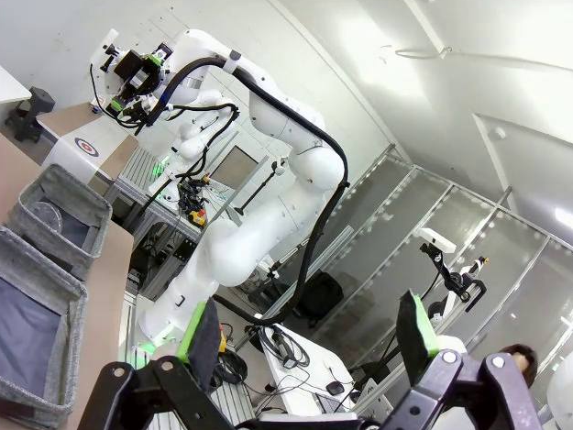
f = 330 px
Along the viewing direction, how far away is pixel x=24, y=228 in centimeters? 51
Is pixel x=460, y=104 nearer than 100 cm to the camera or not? No.
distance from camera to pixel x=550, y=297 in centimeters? 179
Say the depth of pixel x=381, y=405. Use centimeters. 98
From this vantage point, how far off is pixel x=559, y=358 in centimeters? 149
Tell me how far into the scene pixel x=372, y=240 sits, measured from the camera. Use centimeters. 356
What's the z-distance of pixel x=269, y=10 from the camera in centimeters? 300
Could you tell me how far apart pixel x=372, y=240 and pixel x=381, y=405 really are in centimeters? 268
